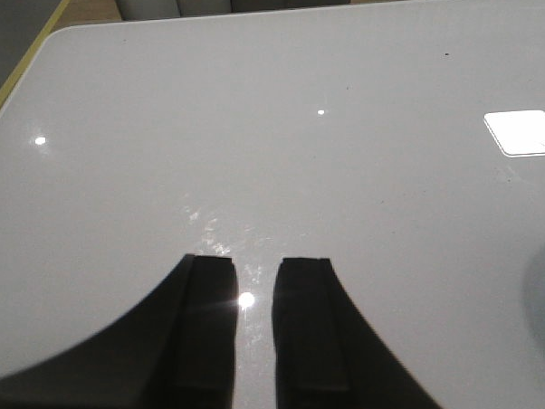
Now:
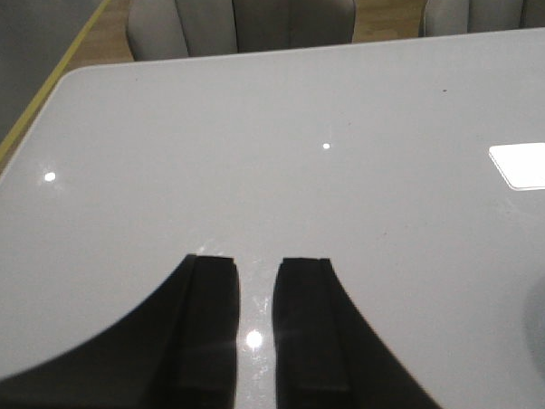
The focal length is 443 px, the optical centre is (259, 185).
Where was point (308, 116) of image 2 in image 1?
[303, 80]
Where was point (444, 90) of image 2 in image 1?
[445, 54]
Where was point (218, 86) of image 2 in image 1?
[210, 48]
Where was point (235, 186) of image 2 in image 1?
[228, 153]
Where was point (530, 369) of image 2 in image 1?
[524, 339]
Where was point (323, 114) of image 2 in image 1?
[319, 78]
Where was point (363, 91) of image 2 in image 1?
[361, 55]
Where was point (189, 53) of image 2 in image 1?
[180, 13]
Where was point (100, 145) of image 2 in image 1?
[87, 109]
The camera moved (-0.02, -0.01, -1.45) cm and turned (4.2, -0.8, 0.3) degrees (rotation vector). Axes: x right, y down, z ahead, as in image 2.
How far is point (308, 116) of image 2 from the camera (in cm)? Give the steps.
Match in image 1: (303, 80)
Lens distortion: small
Corrected for the turn = (303, 80) rotated by (-4.2, 0.8, -0.3) degrees = (308, 113)
Shift in y = 113 − 116 = -3 px, too small to triangulate
Estimated depth ≈ 63.7 cm
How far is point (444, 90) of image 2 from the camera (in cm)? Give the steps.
Match in image 1: (445, 54)
Lens distortion: small
Corrected for the turn = (445, 54) rotated by (-4.2, 0.8, -0.3) degrees = (448, 87)
Shift in x = 448 − 444 = 4 px, too small to triangulate
Estimated depth ≈ 65.7 cm
